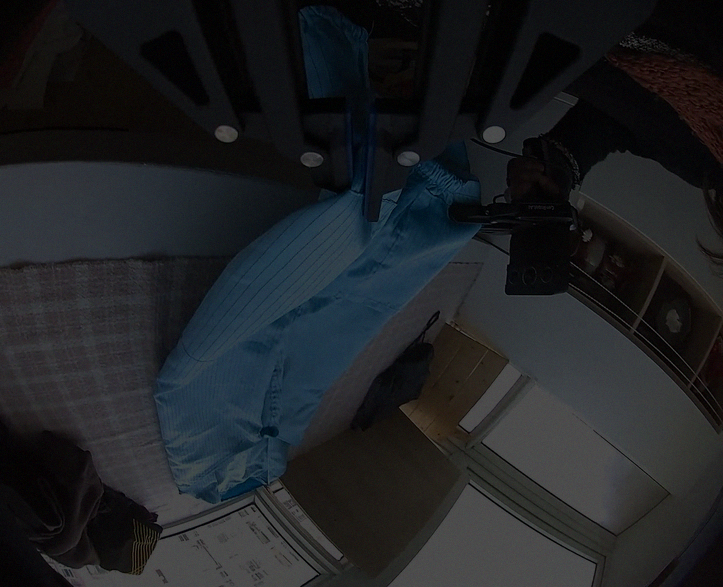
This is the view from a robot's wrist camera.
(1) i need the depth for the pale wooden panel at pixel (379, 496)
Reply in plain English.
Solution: I'd estimate 61.3cm.
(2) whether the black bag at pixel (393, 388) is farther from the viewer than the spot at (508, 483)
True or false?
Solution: false
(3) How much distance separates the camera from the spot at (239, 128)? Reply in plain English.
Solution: Approximately 6.6cm.
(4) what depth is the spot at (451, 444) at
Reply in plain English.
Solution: It's about 97.3cm away.
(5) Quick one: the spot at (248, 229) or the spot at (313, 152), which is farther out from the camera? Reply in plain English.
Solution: The spot at (248, 229).
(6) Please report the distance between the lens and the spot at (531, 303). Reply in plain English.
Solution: Somewhere near 86.4cm.
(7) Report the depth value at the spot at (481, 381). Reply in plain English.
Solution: Roughly 90.0cm.
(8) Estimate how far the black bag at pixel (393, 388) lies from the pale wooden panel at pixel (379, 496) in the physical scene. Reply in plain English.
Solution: It comes to 32.8cm.
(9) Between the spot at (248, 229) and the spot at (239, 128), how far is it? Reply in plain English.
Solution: The distance is about 15.3cm.
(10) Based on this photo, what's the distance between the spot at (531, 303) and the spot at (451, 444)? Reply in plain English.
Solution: Around 65.4cm, point to point.
